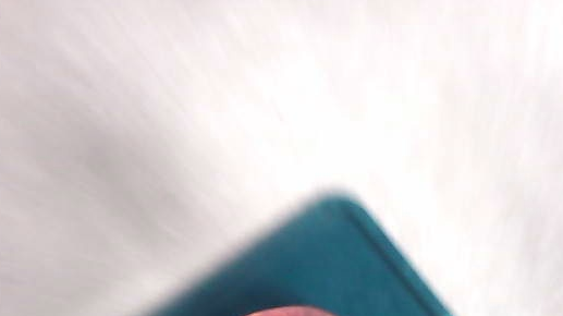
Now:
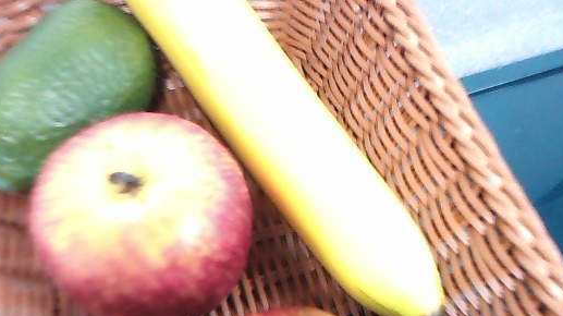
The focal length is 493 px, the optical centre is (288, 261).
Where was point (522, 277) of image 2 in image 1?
out of view
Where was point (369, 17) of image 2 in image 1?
out of view
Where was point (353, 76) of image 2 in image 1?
out of view
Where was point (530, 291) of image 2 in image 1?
out of view
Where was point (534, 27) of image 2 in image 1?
[112, 297]
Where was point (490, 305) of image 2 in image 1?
out of view
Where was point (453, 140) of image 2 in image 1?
out of view
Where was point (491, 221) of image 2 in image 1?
out of view
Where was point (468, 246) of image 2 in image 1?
out of view
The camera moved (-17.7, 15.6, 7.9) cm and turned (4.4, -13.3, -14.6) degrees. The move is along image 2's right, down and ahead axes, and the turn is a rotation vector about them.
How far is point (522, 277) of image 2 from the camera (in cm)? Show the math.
Match in image 1: out of view, so can't triangulate
Estimated depth ≈ 15.8 cm
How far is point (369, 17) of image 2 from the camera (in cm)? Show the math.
Match in image 1: out of view, so can't triangulate
Estimated depth ≈ 19.8 cm
